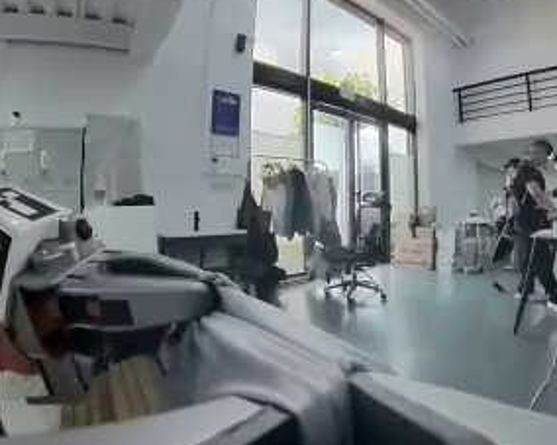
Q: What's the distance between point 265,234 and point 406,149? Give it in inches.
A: Approx. 143.9 inches
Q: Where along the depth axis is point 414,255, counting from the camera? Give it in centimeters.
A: Approx. 440.8 centimeters
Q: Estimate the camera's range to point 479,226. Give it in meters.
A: Approx. 4.281 meters
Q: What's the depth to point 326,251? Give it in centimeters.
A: Approx. 323.6 centimeters
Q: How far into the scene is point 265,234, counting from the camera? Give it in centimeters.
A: Approx. 306.6 centimeters
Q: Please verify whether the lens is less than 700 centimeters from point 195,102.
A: Yes
